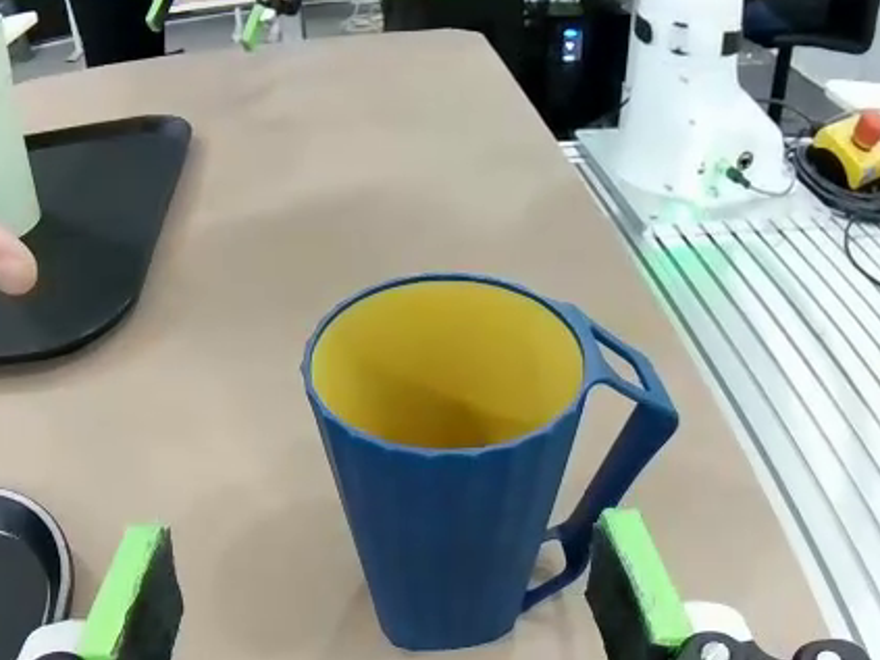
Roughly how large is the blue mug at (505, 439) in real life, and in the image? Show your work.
Physical size ≈ 9.6 cm
Edges: (340, 492), (663, 390)
Size in the image = √((663 − 340)² + (492 − 390)²) = 339 px
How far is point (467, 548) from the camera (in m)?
0.20
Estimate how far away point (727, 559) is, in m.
0.27
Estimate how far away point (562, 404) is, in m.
0.21
